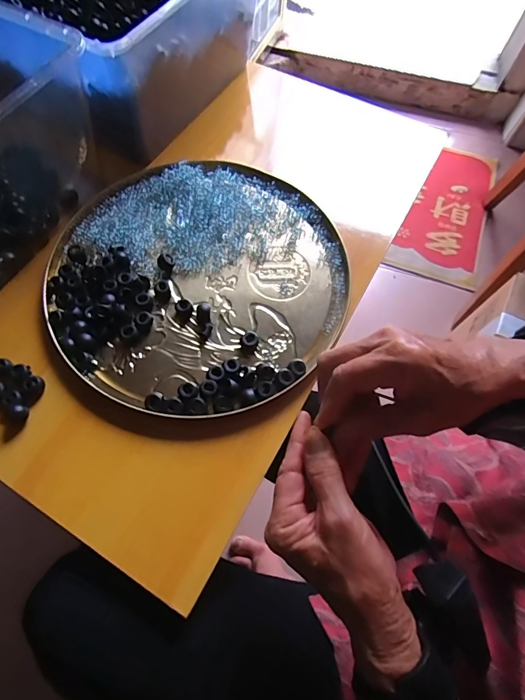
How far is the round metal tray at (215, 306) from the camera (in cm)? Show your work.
Edges: (42, 290), (349, 290)
Actual span: about 31.0 cm
Apparent span = 349 - 42 = 307 px
Focal length: about 390 px
Depth = focal length * actual span / apparent span = 390 * 31.0 / 307 = 39.4 cm
